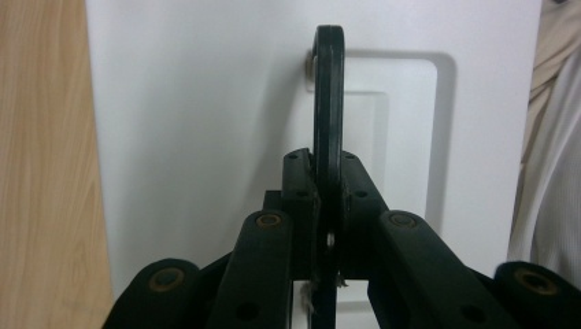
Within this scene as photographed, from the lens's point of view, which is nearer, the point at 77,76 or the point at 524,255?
the point at 77,76

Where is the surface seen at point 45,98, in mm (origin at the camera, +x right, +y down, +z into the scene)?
(-284, -78, 342)

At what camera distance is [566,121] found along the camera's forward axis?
0.327 m

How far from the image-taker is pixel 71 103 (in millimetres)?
342

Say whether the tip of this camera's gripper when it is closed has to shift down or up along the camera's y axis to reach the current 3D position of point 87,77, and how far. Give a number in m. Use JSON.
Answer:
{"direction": "up", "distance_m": 0.108}

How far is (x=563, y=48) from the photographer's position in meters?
0.350

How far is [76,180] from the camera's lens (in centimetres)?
35.0

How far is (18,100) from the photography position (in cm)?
34.4

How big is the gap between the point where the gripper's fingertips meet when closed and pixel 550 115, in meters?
0.372

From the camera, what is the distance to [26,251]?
36.0 cm

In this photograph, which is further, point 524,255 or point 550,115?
point 524,255

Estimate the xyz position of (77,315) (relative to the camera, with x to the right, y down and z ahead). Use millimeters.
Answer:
(-263, 187, 364)

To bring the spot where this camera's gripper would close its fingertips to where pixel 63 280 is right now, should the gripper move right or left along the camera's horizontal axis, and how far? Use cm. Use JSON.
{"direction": "left", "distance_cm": 28.7}

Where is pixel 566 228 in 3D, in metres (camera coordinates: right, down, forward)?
(0.310, 0.071, 0.332)

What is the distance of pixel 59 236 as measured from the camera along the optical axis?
1.170 feet

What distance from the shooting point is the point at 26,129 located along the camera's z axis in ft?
1.138

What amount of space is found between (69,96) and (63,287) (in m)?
0.231

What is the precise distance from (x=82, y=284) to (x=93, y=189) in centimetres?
11.9

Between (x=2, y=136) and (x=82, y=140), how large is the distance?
9.8cm

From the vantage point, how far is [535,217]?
1.157 feet

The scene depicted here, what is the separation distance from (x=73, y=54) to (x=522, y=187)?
555mm

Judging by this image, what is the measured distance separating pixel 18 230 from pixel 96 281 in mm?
112

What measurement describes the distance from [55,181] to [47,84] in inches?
4.47

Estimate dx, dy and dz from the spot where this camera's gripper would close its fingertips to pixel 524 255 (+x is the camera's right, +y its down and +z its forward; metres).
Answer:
(0.281, 0.105, 0.253)
